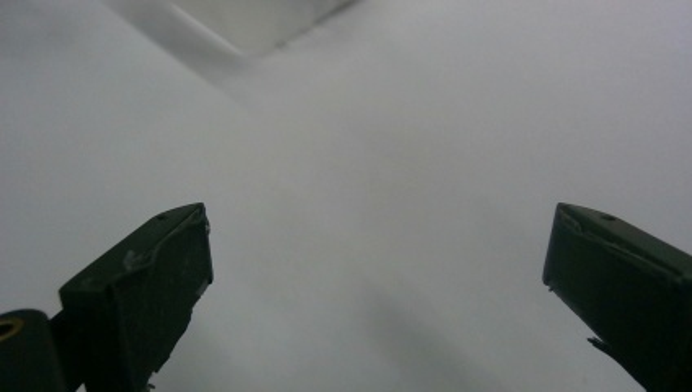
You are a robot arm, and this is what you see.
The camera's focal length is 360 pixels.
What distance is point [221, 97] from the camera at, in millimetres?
239 millimetres or so.
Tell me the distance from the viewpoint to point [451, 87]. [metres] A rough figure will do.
Around 0.24 metres.
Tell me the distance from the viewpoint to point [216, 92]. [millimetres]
Close to 242 millimetres.
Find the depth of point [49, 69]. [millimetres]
259 millimetres or so.
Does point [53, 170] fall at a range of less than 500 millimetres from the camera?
yes
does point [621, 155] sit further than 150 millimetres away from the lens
yes
